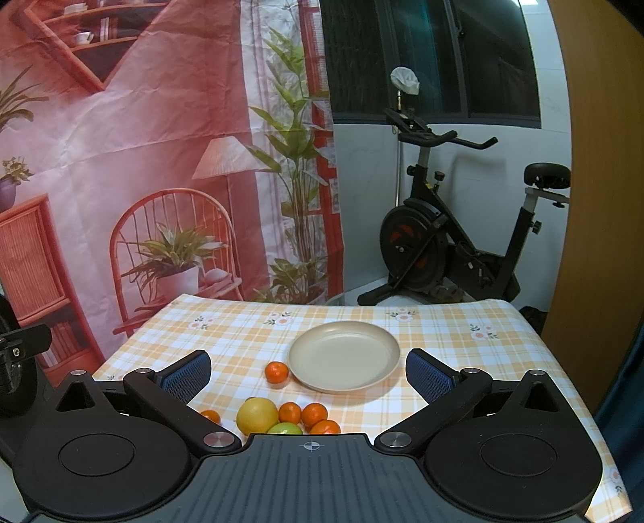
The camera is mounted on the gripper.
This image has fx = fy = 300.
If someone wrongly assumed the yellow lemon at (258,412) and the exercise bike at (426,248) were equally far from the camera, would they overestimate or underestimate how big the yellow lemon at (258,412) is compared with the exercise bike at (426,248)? overestimate
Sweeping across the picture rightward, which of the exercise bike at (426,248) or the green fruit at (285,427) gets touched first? the green fruit
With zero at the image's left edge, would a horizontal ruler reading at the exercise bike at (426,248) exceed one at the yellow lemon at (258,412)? yes
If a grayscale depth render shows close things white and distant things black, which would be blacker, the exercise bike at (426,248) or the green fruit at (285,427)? the exercise bike
